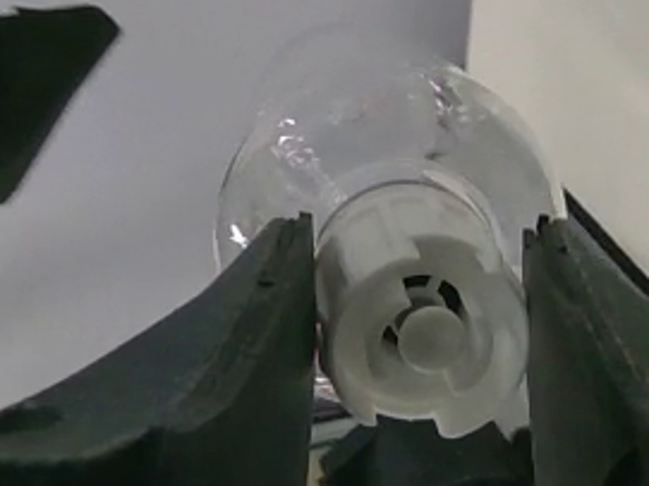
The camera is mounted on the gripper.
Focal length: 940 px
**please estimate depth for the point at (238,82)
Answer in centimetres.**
Depth: 62.2cm.

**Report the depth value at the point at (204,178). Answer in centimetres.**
That's 65.8cm.

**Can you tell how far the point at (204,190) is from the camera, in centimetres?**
It's roughly 66.3cm from the lens.

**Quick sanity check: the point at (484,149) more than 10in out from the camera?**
Nope.

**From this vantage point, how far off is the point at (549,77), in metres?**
Roughly 0.480m from the viewpoint.

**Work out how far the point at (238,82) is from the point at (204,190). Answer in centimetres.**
Roughly 8.4cm.

